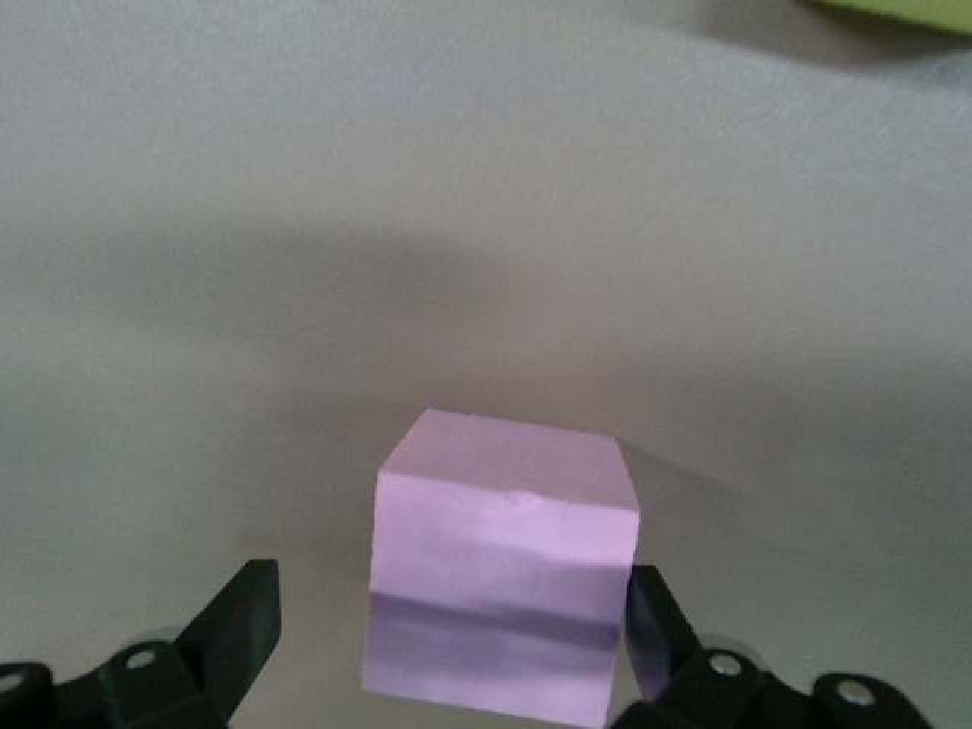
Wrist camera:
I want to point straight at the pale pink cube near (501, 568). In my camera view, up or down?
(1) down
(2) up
2
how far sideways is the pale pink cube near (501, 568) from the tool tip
right 1.3 cm
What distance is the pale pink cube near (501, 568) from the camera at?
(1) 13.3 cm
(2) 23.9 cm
1
